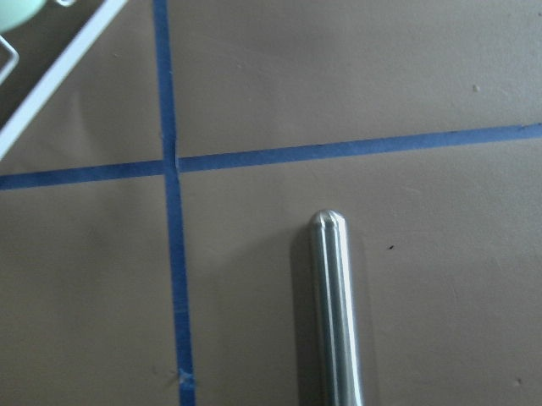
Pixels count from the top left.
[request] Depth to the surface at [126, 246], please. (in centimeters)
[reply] around 25.1 cm
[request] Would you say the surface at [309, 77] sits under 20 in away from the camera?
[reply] yes
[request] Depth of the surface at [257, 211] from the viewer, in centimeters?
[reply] around 25.4 cm
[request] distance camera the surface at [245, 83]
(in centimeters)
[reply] around 26.2 cm
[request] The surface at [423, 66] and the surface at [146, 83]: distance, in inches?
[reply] around 7.3 in
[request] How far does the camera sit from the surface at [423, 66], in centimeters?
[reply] around 26.4 cm
